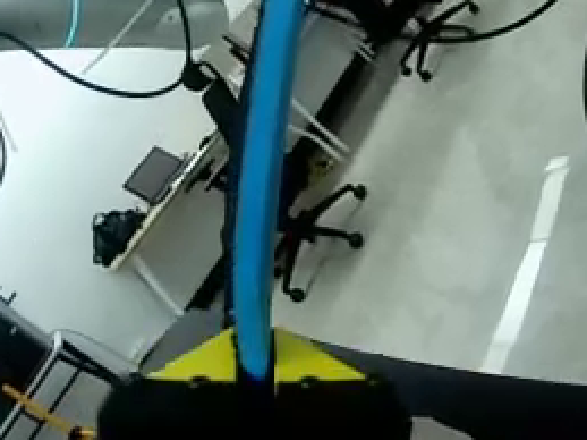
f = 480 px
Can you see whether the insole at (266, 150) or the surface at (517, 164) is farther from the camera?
The surface at (517, 164)
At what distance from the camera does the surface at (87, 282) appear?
2.92 meters
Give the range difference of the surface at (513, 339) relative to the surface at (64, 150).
-1.81 meters
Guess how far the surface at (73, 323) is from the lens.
2.86 meters
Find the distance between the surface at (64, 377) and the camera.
2.76 meters
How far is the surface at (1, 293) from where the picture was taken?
2.68 meters
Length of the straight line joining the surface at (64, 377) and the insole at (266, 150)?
3.23 meters
